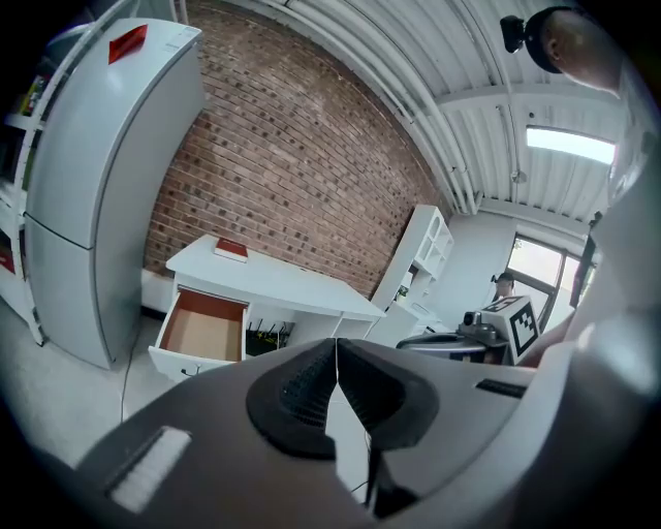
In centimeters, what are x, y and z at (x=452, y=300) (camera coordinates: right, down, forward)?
(176.3, 56.0, 197.6)

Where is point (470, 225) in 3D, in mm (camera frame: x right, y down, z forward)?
(2306, -626, 2128)

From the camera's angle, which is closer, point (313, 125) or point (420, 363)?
point (420, 363)

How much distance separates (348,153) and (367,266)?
1.119 metres

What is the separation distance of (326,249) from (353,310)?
65.9cm

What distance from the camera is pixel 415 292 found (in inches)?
79.46

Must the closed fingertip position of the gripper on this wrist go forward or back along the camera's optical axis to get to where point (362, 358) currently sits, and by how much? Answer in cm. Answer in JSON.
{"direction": "back", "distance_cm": 2.5}

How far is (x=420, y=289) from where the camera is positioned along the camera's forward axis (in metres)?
2.018

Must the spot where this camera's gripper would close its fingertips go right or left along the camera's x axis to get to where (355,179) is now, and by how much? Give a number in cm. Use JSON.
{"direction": "right", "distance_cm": 18.0}

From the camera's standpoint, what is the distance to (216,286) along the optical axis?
464 mm

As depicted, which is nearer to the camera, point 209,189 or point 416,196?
point 209,189

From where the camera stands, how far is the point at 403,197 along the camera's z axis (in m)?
1.658

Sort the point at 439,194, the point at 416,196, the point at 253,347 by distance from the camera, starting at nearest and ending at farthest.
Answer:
the point at 253,347 < the point at 416,196 < the point at 439,194

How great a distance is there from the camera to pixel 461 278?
1997 millimetres

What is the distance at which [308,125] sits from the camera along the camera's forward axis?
929 mm

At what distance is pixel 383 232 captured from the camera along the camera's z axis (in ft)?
5.441

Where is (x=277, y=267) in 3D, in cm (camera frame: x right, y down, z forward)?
(-36.9, 2.9, 97.8)

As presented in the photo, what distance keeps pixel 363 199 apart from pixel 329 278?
790 mm

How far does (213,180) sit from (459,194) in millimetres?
2889

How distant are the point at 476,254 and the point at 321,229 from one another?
240.8cm

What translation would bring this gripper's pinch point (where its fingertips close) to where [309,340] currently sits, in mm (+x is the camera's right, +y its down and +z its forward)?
(-192, 521, 965)

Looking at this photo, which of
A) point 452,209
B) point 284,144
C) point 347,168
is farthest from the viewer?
point 452,209

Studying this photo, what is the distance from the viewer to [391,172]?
1455 millimetres

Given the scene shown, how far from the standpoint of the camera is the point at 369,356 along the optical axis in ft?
0.268

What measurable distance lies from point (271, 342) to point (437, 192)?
2.867 meters

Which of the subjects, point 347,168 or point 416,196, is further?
point 416,196

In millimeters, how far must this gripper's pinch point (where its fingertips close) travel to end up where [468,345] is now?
157
